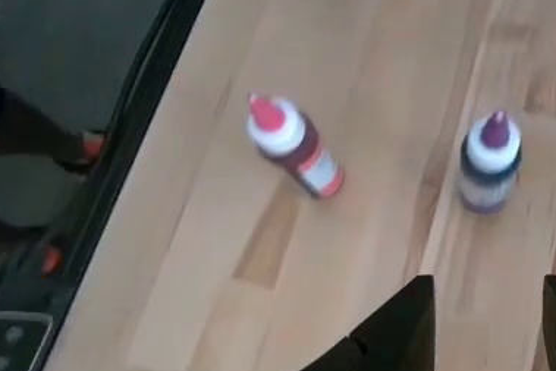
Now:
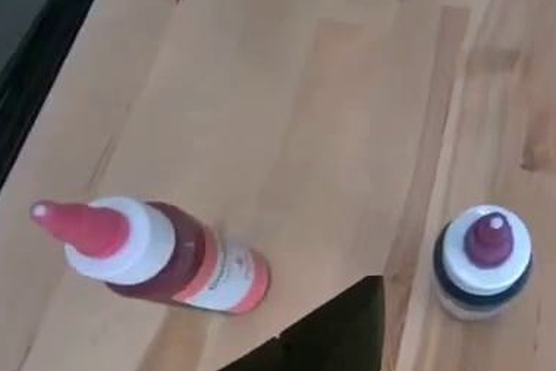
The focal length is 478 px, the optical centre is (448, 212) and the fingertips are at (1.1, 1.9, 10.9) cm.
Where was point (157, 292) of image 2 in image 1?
[290, 161]
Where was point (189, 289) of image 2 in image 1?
[306, 165]
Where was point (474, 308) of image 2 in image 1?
[485, 186]
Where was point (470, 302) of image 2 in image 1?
[483, 180]
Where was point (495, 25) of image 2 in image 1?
[511, 6]
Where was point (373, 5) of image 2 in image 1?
out of view
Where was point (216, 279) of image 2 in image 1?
[318, 165]
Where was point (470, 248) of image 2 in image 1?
[486, 137]
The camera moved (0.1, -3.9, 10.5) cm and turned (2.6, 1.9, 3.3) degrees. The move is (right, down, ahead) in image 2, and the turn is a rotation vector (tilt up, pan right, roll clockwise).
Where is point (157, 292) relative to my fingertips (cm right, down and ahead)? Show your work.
In image 1: (290, 161)
Lens distortion: small
Corrected for the turn = (290, 161) rotated by (-2.6, -1.9, -3.3) degrees = (271, 192)
Disparity in x = 271 - 157 = 114 px
Pixels from centre = 271 - 448 = -177 px
Depth = (focal length * move right - pixels from centre * move ahead) / disparity = (478 * 0.1 - (-177) * 10.5) / 114 = (47.8 - (-1858.5)) / 114 = 1906.3 / 114 = 16.7 cm
Right of the camera = (x - centre x) * depth / focal length = (157 - 448) * 16.7 / 478 = -10.2 cm
Down from the camera = (y - centre y) * depth / focal length = (292 - 212) * 16.7 / 478 = 2.8 cm
From the fingertips = (right, down, depth) - fingertips = (-10.2, 2.8, 16.7) - (1.1, 1.9, 10.9) = (-11.3, 0.9, 5.8) cm
Would closing now pinch that exact spot? no
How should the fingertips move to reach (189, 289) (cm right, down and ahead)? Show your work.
In image 1: (306, 165)
Lens distortion: small
Corrected for the turn = (306, 165) rotated by (-2.6, -1.9, -3.3) degrees = (287, 195)
Disparity in x = 287 - 189 = 98 px
Pixels from centre = 287 - 448 = -161 px
Depth = (focal length * move right - pixels from centre * move ahead) / disparity = (478 * 0.1 - (-161) * 10.5) / 98 = (47.8 - (-1690.5)) / 98 = 1738.3 / 98 = 17.7 cm
Right of the camera = (x - centre x) * depth / focal length = (189 - 448) * 17.7 / 478 = -9.6 cm
Down from the camera = (y - centre y) * depth / focal length = (289 - 212) * 17.7 / 478 = 2.9 cm
From the fingertips = (right, down, depth) - fingertips = (-9.6, 2.9, 17.7) - (1.1, 1.9, 10.9) = (-10.7, 1.0, 6.8) cm
Would closing now pinch that exact spot? no
